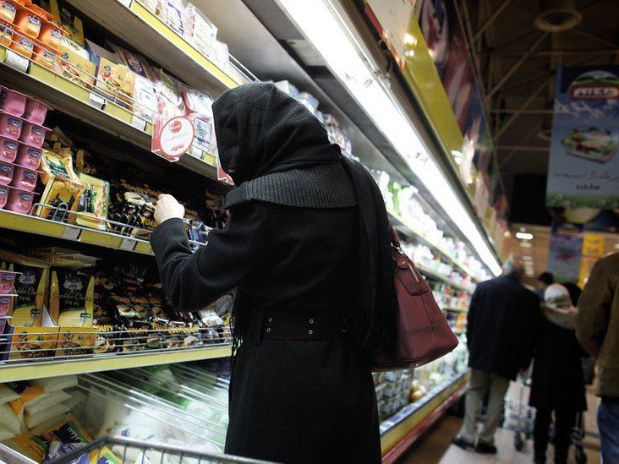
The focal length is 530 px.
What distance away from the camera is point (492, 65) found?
970 cm

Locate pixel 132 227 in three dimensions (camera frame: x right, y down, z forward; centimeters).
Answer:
(-57, -1, 168)

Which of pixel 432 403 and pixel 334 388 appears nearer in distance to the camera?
pixel 334 388

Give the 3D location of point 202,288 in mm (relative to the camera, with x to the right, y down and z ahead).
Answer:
(-266, 141, 1301)

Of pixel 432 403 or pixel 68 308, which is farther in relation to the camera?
pixel 432 403

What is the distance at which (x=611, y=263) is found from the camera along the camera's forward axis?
2819 mm

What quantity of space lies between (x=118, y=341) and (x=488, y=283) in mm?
4226

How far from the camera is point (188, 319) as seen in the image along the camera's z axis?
6.88 ft

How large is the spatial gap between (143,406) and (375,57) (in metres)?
1.76

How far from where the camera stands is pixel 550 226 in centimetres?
1377

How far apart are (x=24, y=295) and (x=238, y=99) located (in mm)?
850

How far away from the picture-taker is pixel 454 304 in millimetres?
7596

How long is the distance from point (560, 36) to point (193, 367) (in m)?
9.11

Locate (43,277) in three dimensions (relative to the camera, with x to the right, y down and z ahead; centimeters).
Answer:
(-82, 14, 159)

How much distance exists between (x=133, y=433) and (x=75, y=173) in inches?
36.0

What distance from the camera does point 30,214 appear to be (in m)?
1.33

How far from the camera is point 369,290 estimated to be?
143cm

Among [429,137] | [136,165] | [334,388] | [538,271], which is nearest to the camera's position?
[334,388]

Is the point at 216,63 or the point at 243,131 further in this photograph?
the point at 216,63

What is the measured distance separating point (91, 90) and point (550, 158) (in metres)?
6.58

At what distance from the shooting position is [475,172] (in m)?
5.95

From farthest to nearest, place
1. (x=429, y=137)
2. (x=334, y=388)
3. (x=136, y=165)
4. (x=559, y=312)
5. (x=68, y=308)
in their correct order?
(x=559, y=312) > (x=429, y=137) > (x=136, y=165) > (x=68, y=308) > (x=334, y=388)

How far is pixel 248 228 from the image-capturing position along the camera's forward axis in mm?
1302
